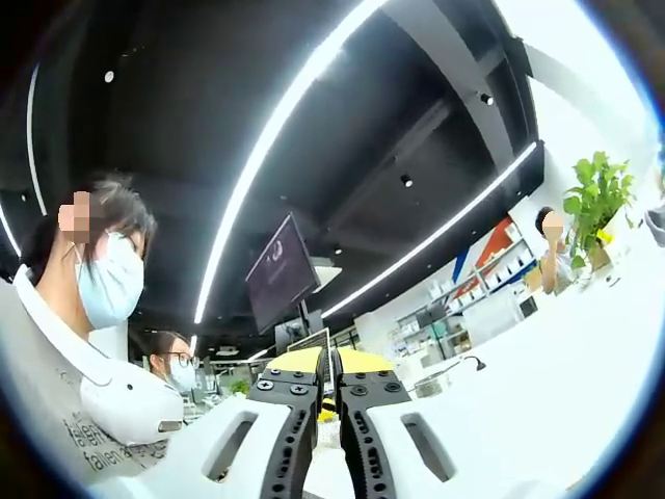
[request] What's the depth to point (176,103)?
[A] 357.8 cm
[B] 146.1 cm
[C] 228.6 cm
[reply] [B] 146.1 cm
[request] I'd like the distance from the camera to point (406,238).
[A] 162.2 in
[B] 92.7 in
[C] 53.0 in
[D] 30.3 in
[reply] [A] 162.2 in
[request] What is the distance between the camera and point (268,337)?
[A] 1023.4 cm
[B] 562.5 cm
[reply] [B] 562.5 cm
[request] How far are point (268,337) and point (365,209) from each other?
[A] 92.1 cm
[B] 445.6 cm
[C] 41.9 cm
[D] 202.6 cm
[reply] [B] 445.6 cm
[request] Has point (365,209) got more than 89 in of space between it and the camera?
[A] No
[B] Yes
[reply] [B] Yes
